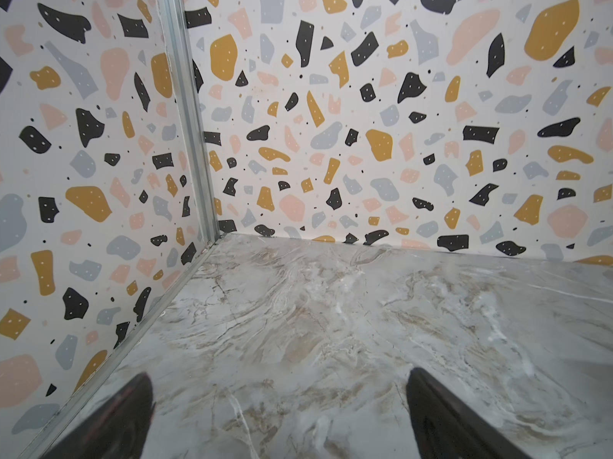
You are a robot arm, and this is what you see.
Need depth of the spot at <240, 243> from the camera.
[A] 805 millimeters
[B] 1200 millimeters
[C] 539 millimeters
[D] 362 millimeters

C

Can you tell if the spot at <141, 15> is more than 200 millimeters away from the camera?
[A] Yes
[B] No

A

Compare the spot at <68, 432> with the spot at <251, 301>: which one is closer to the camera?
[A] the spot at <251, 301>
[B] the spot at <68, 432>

B

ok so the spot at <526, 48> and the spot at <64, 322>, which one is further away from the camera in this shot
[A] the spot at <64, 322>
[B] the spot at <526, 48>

B

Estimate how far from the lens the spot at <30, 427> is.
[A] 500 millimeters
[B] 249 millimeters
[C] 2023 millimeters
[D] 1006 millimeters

B

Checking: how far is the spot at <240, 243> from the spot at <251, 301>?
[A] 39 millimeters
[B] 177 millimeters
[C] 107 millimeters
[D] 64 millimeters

B

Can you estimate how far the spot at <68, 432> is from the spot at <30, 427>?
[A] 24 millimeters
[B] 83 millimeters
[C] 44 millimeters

B

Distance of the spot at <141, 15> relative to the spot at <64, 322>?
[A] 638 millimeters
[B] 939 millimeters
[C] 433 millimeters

C

